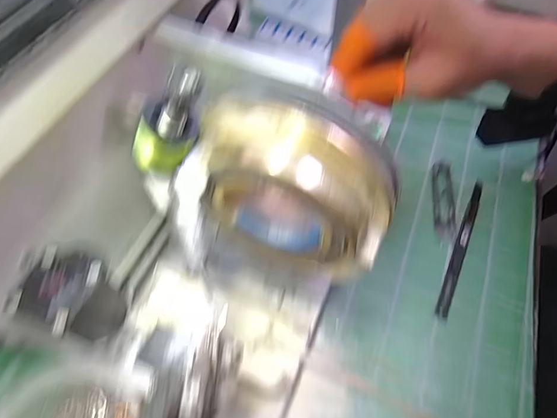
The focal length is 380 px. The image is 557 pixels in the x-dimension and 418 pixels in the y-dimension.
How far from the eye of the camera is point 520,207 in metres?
0.376

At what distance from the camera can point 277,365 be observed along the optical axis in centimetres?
28.2

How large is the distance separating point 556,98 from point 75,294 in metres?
0.373

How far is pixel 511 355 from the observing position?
30.2 cm

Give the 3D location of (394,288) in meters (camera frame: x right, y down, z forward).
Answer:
(0.104, 0.071, 0.332)

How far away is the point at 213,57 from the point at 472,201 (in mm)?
307

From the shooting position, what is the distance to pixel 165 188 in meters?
0.211

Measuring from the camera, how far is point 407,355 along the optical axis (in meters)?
0.303

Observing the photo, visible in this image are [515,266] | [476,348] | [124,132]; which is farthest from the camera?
[515,266]

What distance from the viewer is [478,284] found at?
0.340m

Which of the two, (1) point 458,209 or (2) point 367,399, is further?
(1) point 458,209

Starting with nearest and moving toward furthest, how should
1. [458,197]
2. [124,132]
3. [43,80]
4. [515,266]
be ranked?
[43,80] < [124,132] < [515,266] < [458,197]

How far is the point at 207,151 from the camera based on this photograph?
0.628 feet

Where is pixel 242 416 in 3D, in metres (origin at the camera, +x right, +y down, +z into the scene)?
(-0.025, 0.146, 0.269)

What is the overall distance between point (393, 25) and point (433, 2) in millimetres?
27

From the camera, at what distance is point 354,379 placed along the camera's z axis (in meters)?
0.295

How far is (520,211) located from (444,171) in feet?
0.281

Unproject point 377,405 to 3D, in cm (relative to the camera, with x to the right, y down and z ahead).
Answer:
(7.7, 15.1, 28.5)

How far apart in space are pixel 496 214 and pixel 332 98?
0.284m

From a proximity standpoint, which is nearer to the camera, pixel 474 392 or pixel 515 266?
pixel 474 392

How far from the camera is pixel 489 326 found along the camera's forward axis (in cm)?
31.6

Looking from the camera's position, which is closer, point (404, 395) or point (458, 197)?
point (404, 395)
